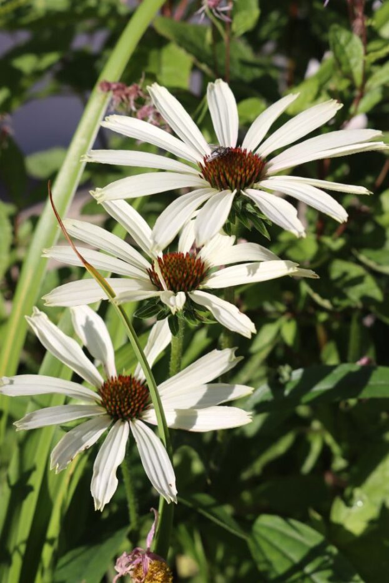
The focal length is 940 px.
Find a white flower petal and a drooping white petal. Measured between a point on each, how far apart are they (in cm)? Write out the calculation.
White flower petal: pixel (320, 147), depth ≈ 35.7 cm
Drooping white petal: pixel (97, 293), depth ≈ 34.7 cm
Offset across the image ≈ 10.0 cm
Depth offset = 35.7 - 34.7 = 1.0 cm
Total distance = √(offset across the image² + depth offset²) = √(10.0² + 1.0²) = 10.0 cm
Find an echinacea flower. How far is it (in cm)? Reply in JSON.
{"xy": [167, 269], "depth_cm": 36.2}
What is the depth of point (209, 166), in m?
0.37
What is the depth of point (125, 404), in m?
0.38
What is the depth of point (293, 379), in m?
0.45
